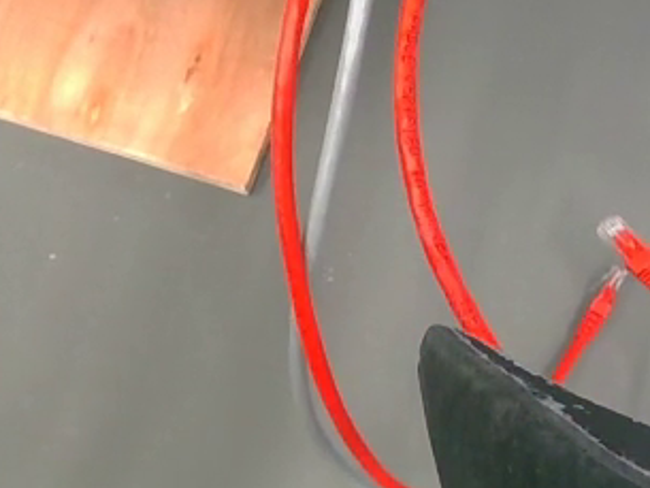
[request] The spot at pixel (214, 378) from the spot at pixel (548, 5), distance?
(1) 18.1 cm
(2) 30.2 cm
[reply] (2)
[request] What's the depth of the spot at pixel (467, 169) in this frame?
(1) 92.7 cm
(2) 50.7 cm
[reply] (2)
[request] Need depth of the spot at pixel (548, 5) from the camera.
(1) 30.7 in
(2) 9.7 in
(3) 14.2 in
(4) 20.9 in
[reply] (4)
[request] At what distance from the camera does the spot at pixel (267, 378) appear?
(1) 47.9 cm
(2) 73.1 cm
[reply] (1)
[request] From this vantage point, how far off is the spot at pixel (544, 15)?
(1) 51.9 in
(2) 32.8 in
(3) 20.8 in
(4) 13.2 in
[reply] (3)
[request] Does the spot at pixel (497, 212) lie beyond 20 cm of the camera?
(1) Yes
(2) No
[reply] (1)
